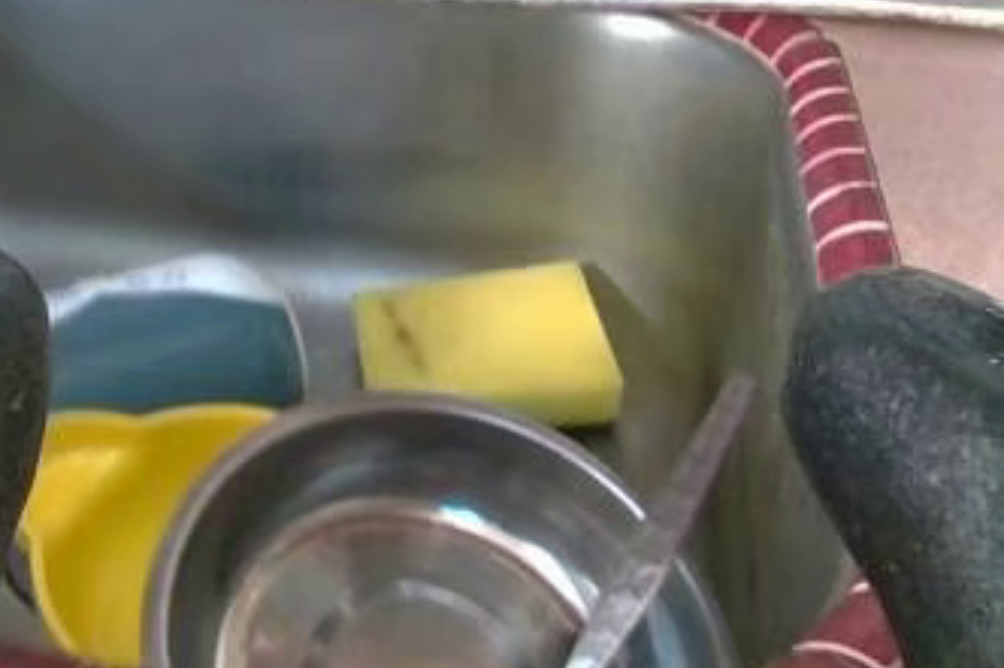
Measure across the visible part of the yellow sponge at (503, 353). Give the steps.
True size ≈ 9.1 cm
Endpoints: (363, 371), (612, 340)
Size in the image = √((612 − 363)² + (371 − 340)²) = 251 px
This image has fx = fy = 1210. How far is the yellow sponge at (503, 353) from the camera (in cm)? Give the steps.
Distance from the camera = focal length × true size / size in the image = 1210 × 9.1 / 251 = 43.9 cm
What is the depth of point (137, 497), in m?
0.363
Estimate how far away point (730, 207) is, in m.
0.400
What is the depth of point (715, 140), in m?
0.408
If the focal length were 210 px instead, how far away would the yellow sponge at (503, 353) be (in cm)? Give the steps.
Distance from the camera = focal length × true size / size in the image = 210 × 9.1 / 251 = 7.6 cm
